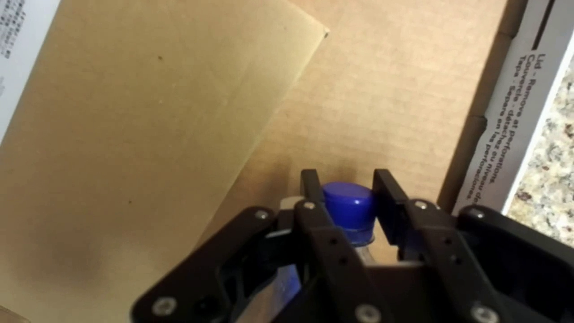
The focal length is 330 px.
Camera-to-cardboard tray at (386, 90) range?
182 mm
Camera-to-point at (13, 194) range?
175 mm
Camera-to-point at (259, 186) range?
198 mm
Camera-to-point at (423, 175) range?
194 mm
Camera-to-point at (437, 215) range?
123 mm
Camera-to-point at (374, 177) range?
171 mm
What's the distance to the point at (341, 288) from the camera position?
77 mm
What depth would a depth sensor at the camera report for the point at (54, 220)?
178 mm
